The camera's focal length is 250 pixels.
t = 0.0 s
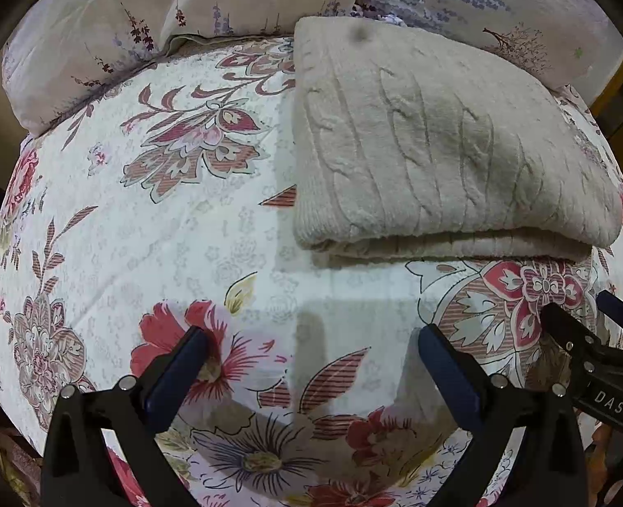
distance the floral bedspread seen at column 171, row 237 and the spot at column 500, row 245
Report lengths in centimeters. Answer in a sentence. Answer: The segment joining the floral bedspread seen at column 171, row 237 and the spot at column 500, row 245 has a length of 14.7 cm.
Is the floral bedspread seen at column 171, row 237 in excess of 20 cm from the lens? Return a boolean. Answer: False
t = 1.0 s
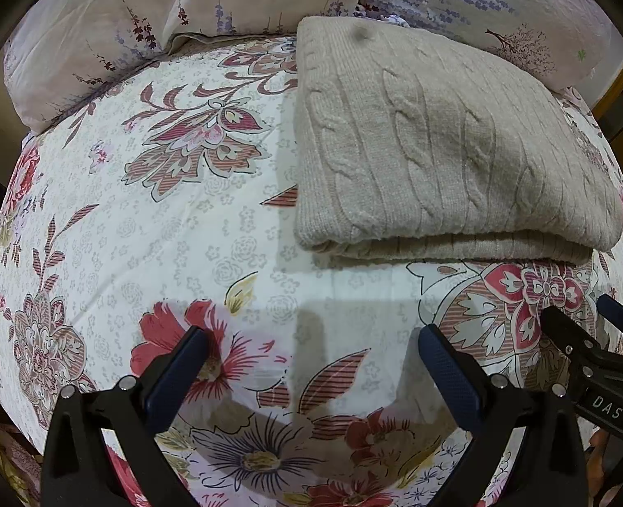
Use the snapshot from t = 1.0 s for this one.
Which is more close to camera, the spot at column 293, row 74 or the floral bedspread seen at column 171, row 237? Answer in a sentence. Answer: Comparing the spot at column 293, row 74 with the floral bedspread seen at column 171, row 237, the nearer to the camera is the floral bedspread seen at column 171, row 237.
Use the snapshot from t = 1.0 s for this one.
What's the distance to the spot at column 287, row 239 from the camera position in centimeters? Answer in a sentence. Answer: Measured from the camera, the spot at column 287, row 239 is 10.2 cm away.
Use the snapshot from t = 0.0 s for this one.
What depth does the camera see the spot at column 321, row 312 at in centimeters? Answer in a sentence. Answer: The distance from the camera to the spot at column 321, row 312 is 9.3 cm.
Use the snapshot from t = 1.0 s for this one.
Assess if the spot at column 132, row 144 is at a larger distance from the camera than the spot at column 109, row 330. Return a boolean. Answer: True
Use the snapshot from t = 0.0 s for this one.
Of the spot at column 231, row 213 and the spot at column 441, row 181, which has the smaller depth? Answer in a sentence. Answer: In the comparison between the spot at column 231, row 213 and the spot at column 441, row 181, the closer to the camera is the spot at column 441, row 181.
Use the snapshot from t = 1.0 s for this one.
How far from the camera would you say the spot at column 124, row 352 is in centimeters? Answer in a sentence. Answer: The camera is separated from the spot at column 124, row 352 by 8.6 cm.
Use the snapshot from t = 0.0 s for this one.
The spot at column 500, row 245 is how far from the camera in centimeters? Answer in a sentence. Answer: The spot at column 500, row 245 lies at roughly 8.8 cm from the camera.
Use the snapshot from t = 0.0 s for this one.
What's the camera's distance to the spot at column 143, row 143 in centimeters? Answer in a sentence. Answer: From where the picture was taken, the spot at column 143, row 143 is about 12.3 cm away.
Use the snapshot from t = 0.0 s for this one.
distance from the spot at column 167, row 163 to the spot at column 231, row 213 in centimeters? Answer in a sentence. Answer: In the real scene, the spot at column 167, row 163 and the spot at column 231, row 213 are separated by 5.5 cm, point to point.
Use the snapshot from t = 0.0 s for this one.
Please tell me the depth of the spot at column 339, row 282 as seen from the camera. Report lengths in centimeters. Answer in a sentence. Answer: The camera sees the spot at column 339, row 282 at a depth of 9.6 cm.
